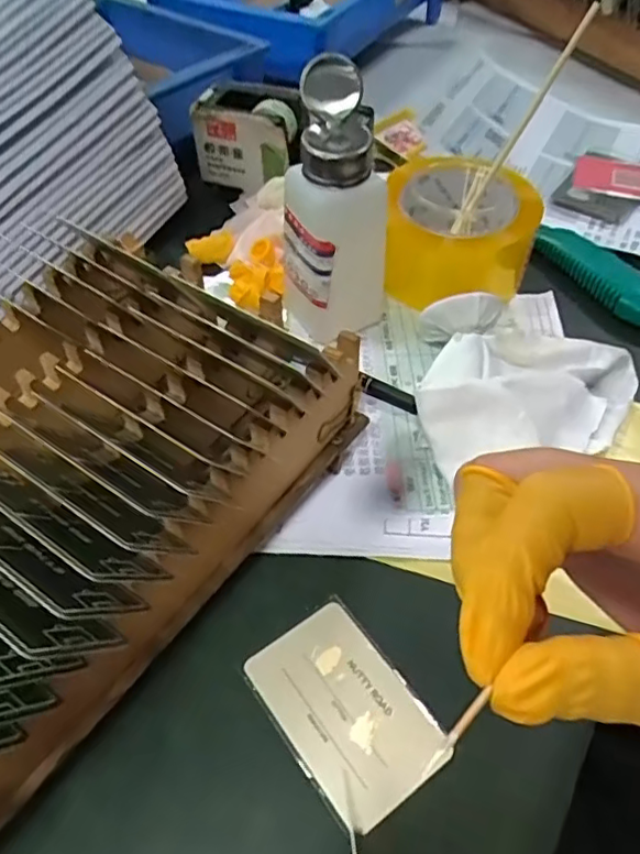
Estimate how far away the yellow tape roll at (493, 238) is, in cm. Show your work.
Opposite edges: (386, 223), (540, 223)
Physical span ≈ 11.0 cm
Span in the image = 540 - 386 = 154 px
Focal length ≈ 650 px
Distance from the camera = focal length * physical span / span in the image = 650 * 11.0 / 154 = 46.4 cm
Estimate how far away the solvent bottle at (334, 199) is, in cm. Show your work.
Opposite edges: (332, 54), (332, 341)
Physical span ≈ 17.2 cm
Span in the image = 341 - 54 = 287 px
Distance from the camera = focal length * physical span / span in the image = 650 * 17.2 / 287 = 39.0 cm
